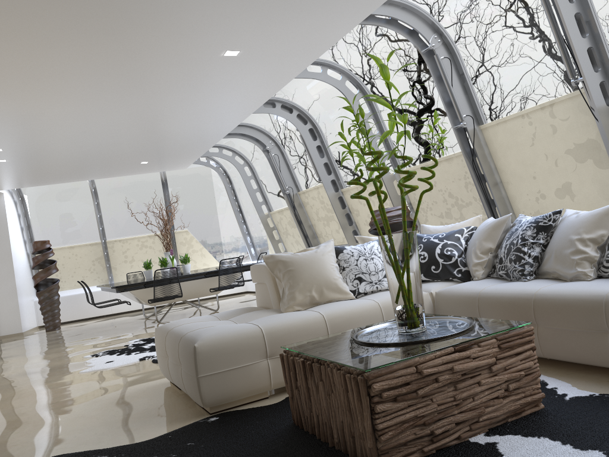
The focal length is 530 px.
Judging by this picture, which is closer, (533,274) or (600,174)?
(533,274)

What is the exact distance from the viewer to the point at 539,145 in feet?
16.8

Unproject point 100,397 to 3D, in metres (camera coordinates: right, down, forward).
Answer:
(-1.61, 1.34, 4.17)

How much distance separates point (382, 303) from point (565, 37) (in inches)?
106

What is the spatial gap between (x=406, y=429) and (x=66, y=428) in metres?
2.41

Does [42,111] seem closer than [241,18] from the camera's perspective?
No

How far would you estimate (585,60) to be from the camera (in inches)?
168

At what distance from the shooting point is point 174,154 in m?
9.48

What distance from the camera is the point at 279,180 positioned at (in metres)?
9.77

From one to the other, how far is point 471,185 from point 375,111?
174 cm

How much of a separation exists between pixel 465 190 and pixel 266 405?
393 cm

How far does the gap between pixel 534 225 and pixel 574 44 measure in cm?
167

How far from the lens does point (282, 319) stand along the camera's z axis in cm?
355

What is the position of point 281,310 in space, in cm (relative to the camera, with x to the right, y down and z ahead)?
(-17, 62, 398)

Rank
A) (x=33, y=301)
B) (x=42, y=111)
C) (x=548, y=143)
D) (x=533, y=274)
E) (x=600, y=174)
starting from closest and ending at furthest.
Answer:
(x=533, y=274) → (x=600, y=174) → (x=548, y=143) → (x=42, y=111) → (x=33, y=301)

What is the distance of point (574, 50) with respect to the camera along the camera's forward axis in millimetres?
4232

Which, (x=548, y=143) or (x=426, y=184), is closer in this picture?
(x=548, y=143)

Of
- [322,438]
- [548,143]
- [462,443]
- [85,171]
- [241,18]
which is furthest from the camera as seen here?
[85,171]

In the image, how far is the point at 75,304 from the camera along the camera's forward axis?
11.8 m

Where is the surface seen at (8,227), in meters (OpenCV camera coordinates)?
(-6.00, -0.02, 10.68)

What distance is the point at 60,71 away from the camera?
495cm

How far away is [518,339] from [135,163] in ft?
28.2

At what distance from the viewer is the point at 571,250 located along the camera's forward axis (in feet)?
10.7
